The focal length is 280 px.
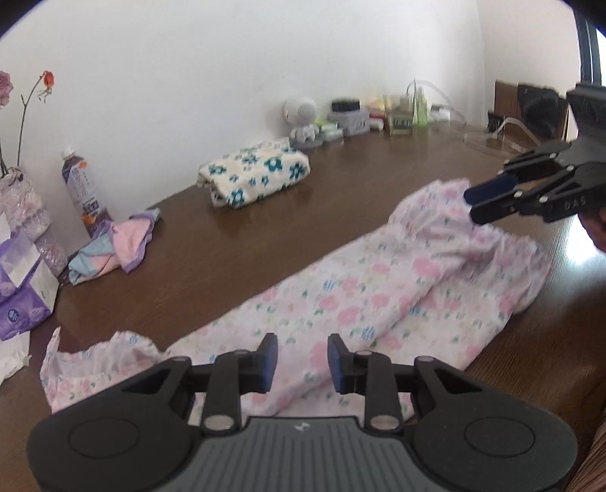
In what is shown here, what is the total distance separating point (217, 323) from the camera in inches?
9.19

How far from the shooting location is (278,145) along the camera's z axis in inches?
18.97

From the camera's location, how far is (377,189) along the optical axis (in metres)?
0.415

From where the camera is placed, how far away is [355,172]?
1.571 feet

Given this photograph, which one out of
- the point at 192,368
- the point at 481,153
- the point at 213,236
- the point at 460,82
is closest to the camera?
the point at 192,368

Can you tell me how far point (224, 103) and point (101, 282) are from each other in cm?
46.8

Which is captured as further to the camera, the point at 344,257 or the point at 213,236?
the point at 213,236

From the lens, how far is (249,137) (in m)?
0.624

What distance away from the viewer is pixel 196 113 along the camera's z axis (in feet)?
1.717

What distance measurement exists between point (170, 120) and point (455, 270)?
1.977 feet

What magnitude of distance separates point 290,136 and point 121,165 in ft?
1.355

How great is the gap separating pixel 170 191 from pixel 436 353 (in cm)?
61.5

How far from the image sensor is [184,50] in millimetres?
425

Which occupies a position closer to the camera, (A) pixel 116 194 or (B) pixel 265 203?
(B) pixel 265 203

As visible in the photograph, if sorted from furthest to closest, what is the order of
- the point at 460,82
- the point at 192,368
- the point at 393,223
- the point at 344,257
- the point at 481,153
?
the point at 460,82
the point at 481,153
the point at 393,223
the point at 344,257
the point at 192,368

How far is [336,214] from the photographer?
37.3cm

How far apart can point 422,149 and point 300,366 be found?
22.19 inches

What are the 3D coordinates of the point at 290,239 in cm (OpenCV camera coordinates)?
(-1.5, -4.2, 34.4)

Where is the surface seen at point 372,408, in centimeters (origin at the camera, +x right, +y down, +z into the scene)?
(1.8, 3.5, 6.6)

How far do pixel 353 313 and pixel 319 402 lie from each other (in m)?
0.079

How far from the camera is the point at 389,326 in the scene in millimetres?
213

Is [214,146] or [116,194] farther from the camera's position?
[214,146]

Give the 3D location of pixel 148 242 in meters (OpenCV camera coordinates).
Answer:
(-0.255, -0.052, 0.414)
